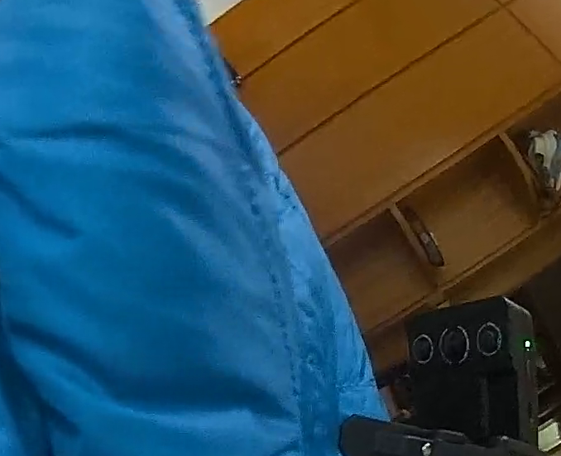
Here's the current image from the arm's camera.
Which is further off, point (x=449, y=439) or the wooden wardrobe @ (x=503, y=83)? the wooden wardrobe @ (x=503, y=83)
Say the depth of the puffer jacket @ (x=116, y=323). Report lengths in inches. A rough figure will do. 3 inches
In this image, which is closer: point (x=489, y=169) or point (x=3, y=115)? point (x=3, y=115)
